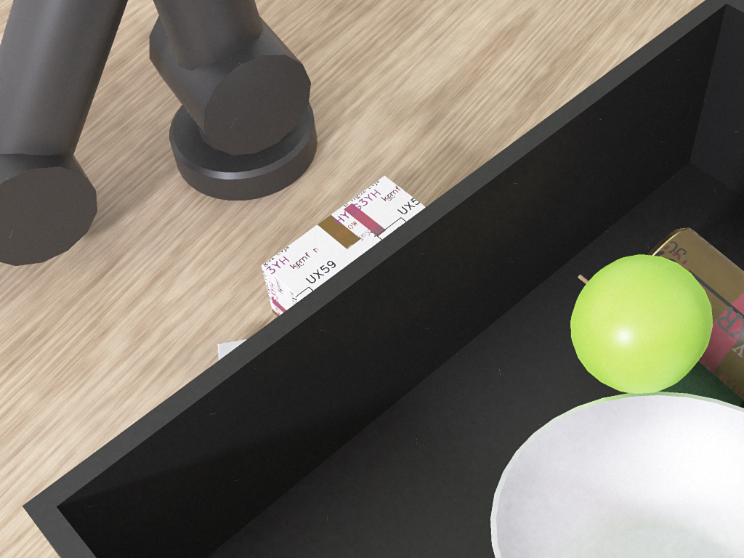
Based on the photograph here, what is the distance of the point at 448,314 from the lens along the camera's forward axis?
0.777 metres

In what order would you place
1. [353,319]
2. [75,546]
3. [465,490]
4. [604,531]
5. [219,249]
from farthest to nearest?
[219,249] → [465,490] → [353,319] → [604,531] → [75,546]

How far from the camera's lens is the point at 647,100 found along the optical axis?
2.613 feet

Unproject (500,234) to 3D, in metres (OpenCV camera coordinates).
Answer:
(0.089, -0.031, 0.759)

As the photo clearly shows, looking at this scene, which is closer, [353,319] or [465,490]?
[353,319]

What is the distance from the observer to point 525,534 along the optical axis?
610 mm

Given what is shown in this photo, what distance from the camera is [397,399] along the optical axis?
31.56 inches

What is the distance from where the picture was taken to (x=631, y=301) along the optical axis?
0.610 metres

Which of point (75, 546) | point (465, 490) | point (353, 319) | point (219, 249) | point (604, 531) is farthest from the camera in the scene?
point (219, 249)

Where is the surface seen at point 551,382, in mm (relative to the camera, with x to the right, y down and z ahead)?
(132, 76, 804)

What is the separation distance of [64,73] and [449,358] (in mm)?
347

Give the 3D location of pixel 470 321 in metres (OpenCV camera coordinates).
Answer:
(0.073, 0.031, 0.809)

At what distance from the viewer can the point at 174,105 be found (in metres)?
1.016

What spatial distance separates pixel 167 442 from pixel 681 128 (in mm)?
488

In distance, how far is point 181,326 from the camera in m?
0.862

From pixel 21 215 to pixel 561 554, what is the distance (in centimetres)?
46.8

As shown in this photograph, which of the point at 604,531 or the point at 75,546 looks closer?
the point at 75,546

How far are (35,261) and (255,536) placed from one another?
28.8 cm

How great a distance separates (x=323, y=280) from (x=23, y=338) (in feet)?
0.832

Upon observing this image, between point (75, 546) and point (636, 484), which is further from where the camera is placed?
point (636, 484)

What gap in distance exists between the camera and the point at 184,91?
86.8 centimetres

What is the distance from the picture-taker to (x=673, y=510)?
639 mm

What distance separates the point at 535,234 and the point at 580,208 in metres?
0.053
